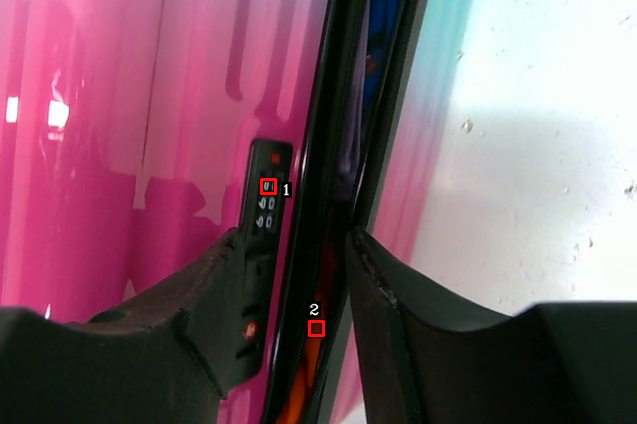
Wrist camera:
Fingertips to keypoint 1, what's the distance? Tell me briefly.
Roughly 21 mm.
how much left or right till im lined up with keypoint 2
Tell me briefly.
I'd say 8 mm right.
